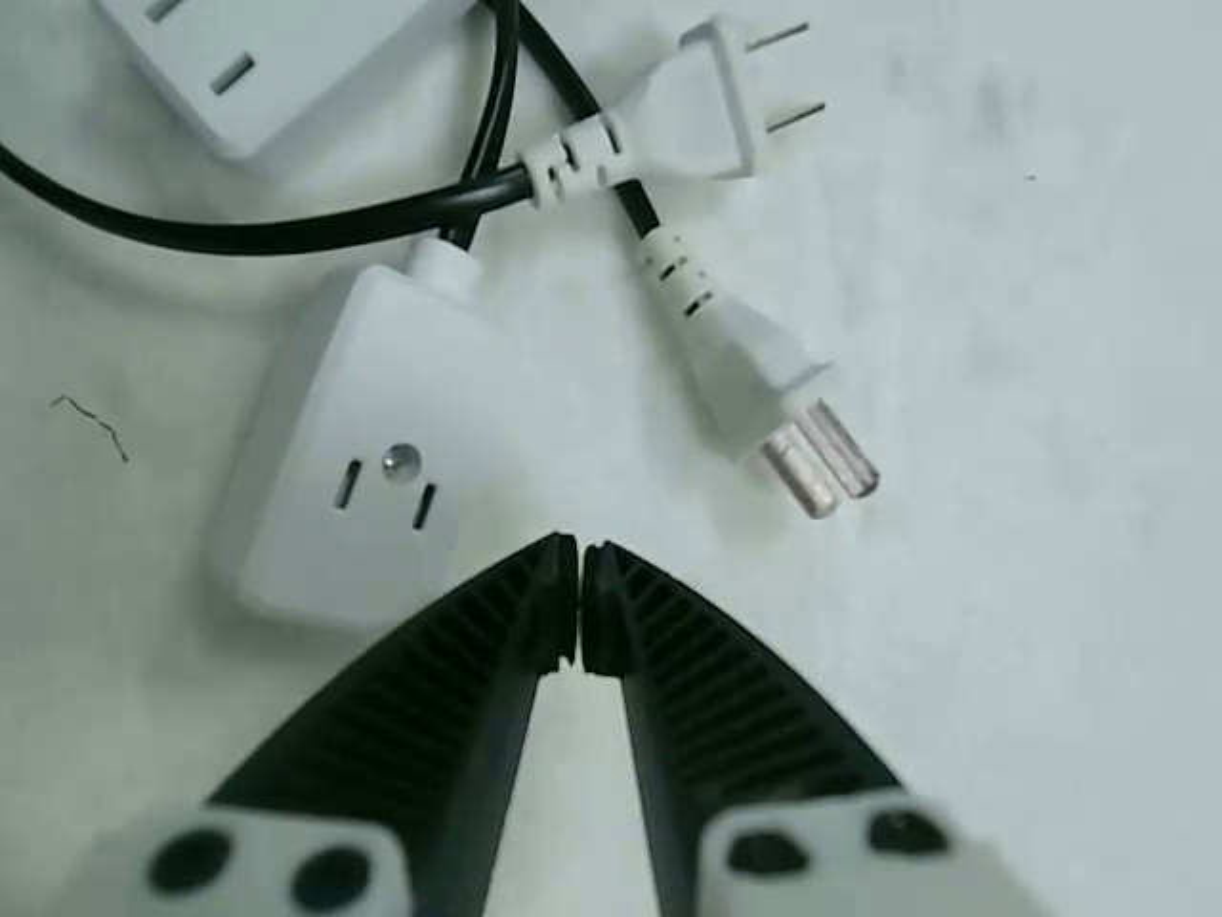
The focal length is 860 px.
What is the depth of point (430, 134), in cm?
13.8
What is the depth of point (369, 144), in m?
0.14
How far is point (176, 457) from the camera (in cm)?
13.5
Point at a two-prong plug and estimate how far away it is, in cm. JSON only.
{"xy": [757, 377], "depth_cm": 12.6}
